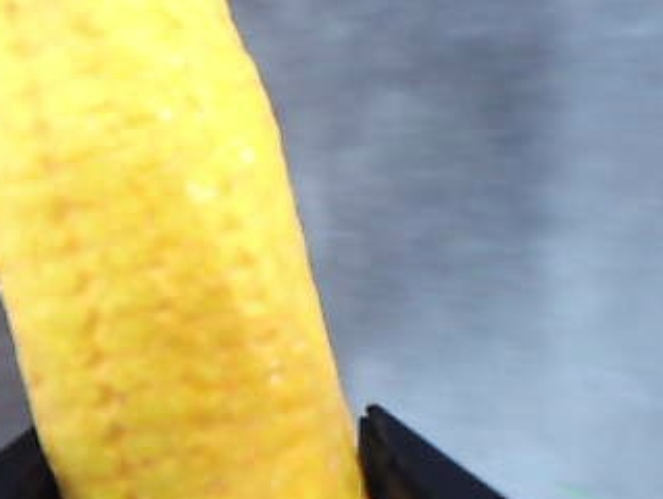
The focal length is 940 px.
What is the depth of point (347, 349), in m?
0.16
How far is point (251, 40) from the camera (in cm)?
15.0
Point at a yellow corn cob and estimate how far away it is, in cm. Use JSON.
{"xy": [109, 105], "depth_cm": 10.9}
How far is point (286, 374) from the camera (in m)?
0.11
